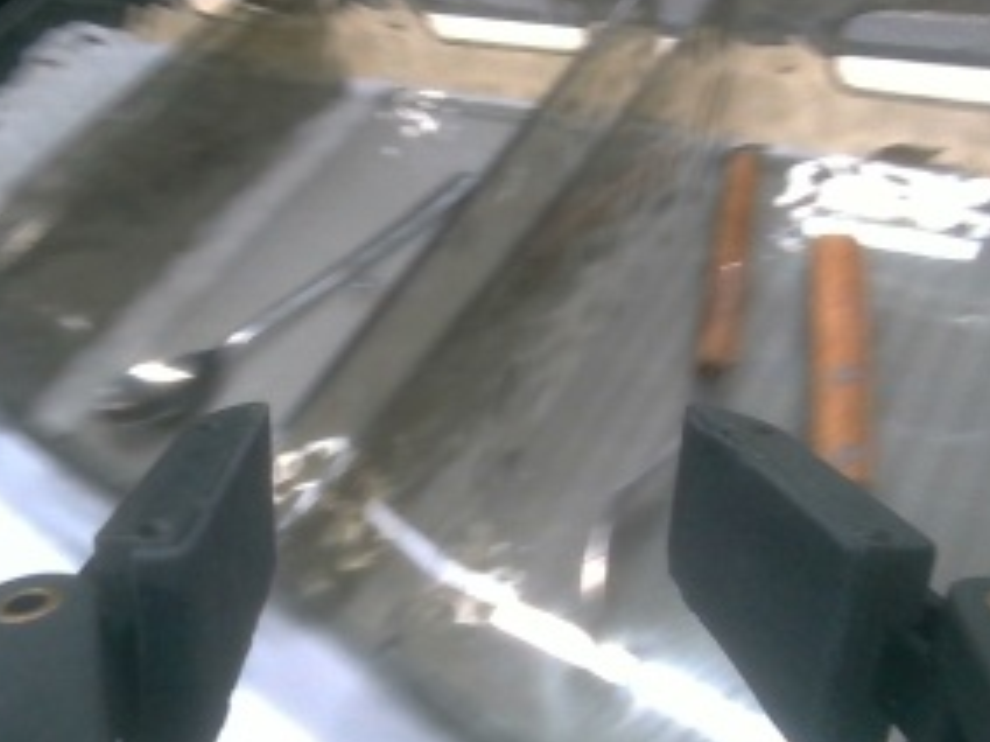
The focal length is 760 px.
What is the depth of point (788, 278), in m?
0.270
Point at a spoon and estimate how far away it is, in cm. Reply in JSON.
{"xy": [162, 390], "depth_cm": 30.7}
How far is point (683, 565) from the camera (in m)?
0.095
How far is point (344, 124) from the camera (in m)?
0.394
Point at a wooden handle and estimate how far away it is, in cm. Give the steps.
Location: (841, 379)
Opposite edges: (814, 361), (870, 359)
Size in pixels = √((870 - 814)² + (361 - 359)²) = 56 px
Actual size ≈ 1.7 cm
Distance = focal length × actual size / size in pixels = 760 × 1.7 / 56 = 23.1 cm
